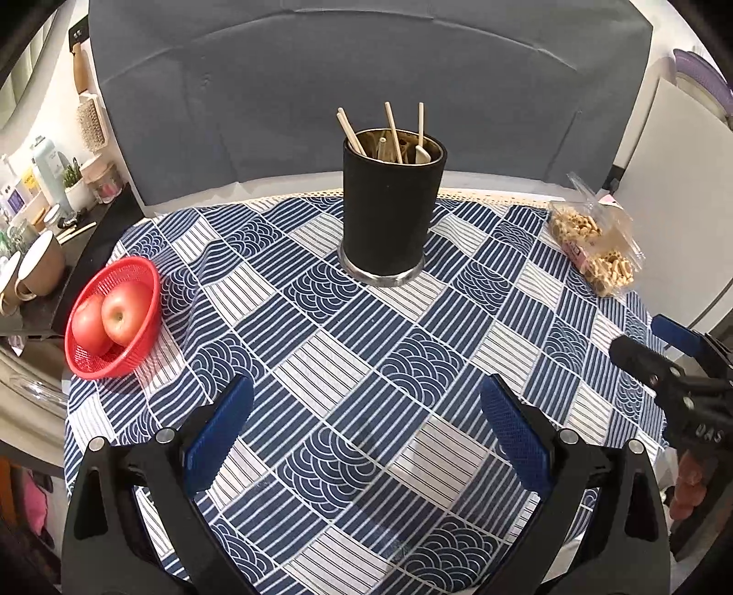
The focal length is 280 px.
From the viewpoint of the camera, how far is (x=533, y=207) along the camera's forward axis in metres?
0.456

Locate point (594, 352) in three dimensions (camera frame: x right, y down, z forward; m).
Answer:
(0.361, 0.080, 0.325)

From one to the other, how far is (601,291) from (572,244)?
0.098 metres

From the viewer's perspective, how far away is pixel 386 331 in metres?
0.333

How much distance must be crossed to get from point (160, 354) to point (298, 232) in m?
0.262

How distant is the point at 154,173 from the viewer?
382mm

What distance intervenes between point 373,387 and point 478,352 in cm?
13.9

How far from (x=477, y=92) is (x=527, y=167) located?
24.1 centimetres

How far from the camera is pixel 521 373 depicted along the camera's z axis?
315mm

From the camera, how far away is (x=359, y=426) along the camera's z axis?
0.931ft

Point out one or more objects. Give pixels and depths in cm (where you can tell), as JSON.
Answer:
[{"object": "black cylindrical utensil holder", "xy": [390, 211], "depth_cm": 26.0}, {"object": "round table", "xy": [458, 195], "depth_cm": 44.5}, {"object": "grey panel", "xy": [367, 69], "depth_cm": 30.5}, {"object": "red mesh basket", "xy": [94, 362]}, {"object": "blue-and-white patterned tablecloth", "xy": [367, 357], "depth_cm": 31.8}]

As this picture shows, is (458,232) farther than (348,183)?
Yes

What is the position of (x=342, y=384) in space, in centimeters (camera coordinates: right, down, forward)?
(-2.5, 9.3, 30.3)

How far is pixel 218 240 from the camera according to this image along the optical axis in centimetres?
37.2

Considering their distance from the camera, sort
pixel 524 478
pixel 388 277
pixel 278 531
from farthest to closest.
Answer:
pixel 388 277, pixel 278 531, pixel 524 478

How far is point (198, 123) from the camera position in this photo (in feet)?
1.074

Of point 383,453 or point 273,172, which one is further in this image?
point 273,172

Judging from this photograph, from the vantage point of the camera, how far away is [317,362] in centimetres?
31.2
